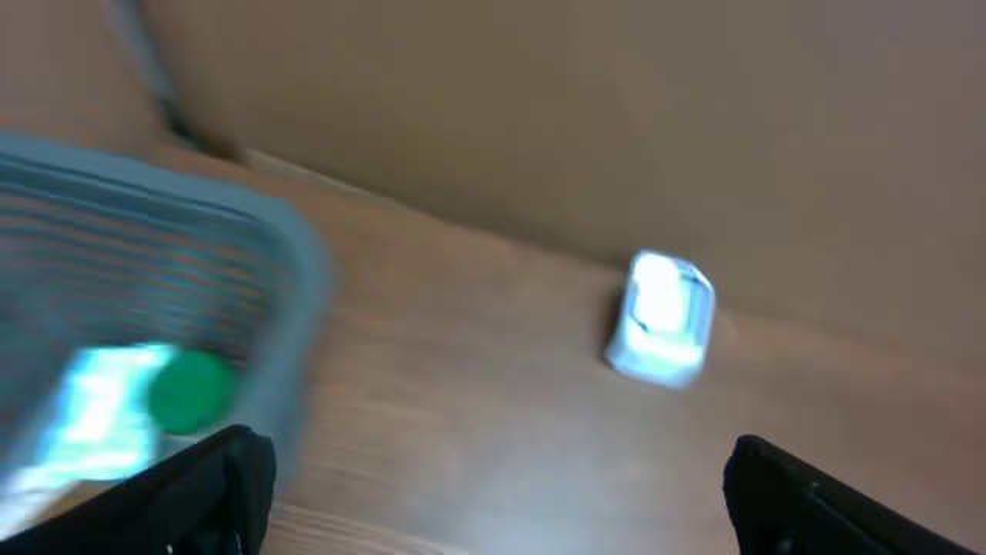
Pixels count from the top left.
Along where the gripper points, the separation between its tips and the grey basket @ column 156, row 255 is 25.7 centimetres.
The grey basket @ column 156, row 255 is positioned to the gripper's left.
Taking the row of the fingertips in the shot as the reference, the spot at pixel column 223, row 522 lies below it.
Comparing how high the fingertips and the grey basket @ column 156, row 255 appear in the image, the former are lower.
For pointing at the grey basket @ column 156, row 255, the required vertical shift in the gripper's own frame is down.
